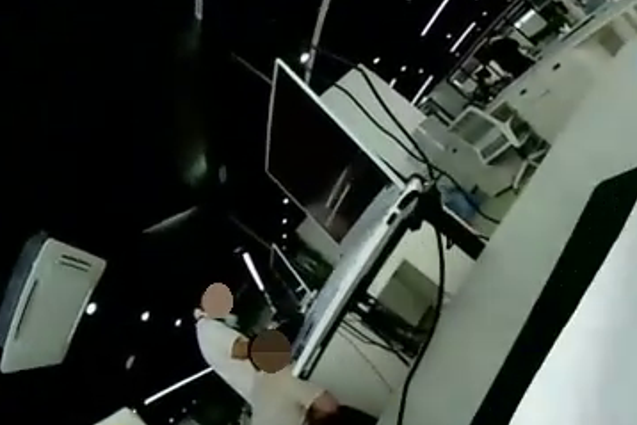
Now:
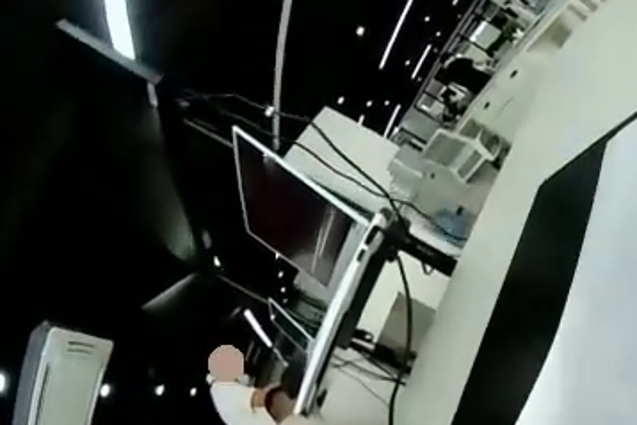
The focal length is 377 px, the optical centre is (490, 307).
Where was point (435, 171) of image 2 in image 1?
[457, 146]
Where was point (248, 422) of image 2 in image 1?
[227, 363]
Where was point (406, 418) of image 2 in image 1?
[418, 404]
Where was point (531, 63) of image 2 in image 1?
[575, 60]
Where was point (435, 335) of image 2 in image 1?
[456, 316]
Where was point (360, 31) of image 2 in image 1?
out of view
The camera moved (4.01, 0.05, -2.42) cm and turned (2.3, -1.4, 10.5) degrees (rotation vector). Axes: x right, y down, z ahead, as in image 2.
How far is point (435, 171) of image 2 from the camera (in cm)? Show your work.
Same point in image 1: (457, 146)
Lens distortion: too large to triangulate
Estimated depth ≈ 331.7 cm
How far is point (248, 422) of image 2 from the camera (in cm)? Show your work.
Same point in image 1: (227, 363)
Lens distortion: too large to triangulate
Estimated depth ≈ 167.7 cm
